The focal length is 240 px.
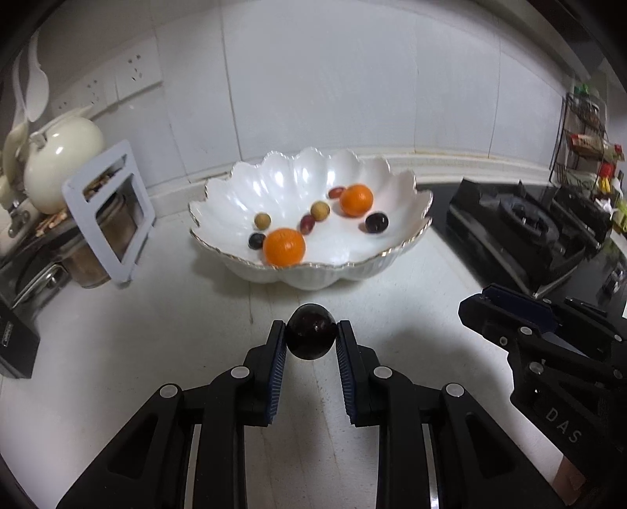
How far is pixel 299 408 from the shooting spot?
0.162 m

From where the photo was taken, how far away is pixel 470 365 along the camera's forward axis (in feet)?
0.554

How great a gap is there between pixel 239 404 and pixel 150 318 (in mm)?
227

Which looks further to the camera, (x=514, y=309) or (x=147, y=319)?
(x=147, y=319)

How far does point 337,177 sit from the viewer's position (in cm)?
37.3

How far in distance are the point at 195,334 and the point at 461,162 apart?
60.1cm

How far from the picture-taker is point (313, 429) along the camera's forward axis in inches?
5.87

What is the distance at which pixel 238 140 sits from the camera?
354 mm

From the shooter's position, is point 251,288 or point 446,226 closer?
point 251,288

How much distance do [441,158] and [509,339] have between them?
1.563 ft

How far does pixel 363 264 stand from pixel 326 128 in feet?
1.000

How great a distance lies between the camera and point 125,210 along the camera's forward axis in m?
0.288

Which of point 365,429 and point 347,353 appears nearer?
point 347,353

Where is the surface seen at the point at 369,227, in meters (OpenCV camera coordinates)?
(0.072, -0.047, 0.287)

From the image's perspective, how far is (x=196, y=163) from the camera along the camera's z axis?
14.27 inches

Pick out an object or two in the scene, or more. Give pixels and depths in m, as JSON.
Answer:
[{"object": "counter", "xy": [176, 333], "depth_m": 0.214}, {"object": "glossy dark plum", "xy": [310, 333], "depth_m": 0.110}, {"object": "scalloped white bowl", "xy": [243, 196], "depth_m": 0.330}]

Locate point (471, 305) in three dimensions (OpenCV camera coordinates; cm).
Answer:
(9.9, 2.4, 12.4)

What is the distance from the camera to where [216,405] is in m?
0.061
